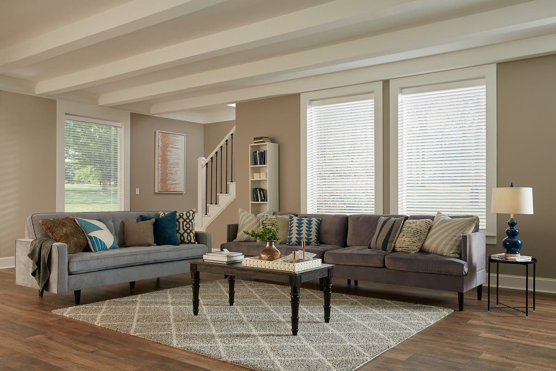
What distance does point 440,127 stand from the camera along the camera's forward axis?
586 cm

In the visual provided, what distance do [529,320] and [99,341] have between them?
346 centimetres

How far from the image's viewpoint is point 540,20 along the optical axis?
4.29m

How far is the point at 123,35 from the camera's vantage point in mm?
5148

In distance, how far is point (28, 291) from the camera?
511 centimetres

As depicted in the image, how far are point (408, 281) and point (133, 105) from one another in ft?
20.4

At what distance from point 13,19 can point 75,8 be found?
2.68ft

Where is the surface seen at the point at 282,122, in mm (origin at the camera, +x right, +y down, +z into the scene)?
(69, -989, 7266)

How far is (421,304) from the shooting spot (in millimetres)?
4465

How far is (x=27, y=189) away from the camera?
7.23 m

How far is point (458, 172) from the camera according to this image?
5715 mm

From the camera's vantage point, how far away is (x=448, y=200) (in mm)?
5770

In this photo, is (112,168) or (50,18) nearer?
(50,18)

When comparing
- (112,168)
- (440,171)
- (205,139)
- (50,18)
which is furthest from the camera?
(205,139)

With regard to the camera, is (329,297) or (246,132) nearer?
(329,297)

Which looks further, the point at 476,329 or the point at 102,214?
the point at 102,214

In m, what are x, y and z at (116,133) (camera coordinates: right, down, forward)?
(-3.05, -0.97, 8.70)

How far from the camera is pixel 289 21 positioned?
4629mm

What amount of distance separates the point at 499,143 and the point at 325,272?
9.77 feet

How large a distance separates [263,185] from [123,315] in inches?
149

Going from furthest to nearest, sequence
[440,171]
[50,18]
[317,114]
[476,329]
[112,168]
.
[112,168] → [317,114] → [440,171] → [50,18] → [476,329]

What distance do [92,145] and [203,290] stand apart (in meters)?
4.49

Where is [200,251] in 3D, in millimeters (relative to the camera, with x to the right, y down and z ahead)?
(-964, 814, 5727)
